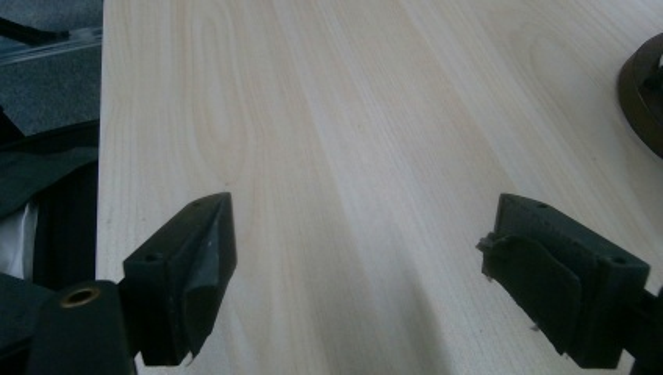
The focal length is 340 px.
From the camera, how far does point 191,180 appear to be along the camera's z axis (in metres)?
0.162

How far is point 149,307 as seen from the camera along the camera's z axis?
6.4 centimetres

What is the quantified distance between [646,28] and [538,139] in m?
0.121

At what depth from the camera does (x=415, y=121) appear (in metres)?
0.177

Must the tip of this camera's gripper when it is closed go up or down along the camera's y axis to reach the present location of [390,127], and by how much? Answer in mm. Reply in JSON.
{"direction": "up", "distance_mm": 38}

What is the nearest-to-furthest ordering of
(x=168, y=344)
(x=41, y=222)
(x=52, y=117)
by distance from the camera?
(x=168, y=344), (x=41, y=222), (x=52, y=117)

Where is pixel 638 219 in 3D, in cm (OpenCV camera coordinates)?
(13.8, 1.4, 15.1)

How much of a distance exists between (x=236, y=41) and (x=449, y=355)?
0.654 ft

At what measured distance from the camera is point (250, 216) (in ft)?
0.503

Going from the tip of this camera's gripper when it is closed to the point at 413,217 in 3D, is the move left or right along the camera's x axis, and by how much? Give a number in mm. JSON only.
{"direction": "right", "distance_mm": 28}

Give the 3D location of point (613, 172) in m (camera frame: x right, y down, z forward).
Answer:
(0.136, -0.007, 0.162)

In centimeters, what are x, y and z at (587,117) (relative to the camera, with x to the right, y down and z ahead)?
(13.5, -3.7, 17.7)

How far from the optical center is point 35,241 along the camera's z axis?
0.245 meters

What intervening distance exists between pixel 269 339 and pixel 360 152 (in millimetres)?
93

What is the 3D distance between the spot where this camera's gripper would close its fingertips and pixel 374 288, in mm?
44

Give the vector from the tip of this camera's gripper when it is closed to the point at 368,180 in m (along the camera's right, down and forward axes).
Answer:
(0.009, -0.010, 0.049)

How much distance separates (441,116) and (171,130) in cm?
14.1

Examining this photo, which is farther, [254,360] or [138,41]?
[138,41]

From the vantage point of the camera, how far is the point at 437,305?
13.5cm

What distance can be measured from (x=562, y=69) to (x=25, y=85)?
1.358 metres

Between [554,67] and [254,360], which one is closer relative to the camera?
[254,360]

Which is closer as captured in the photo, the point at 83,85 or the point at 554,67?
the point at 554,67

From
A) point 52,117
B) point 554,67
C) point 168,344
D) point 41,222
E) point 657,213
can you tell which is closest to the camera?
point 168,344

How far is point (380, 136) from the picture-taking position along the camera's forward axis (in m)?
0.173

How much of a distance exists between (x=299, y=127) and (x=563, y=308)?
5.37 inches

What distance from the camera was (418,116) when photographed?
17.9cm

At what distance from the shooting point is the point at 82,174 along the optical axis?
0.914 ft
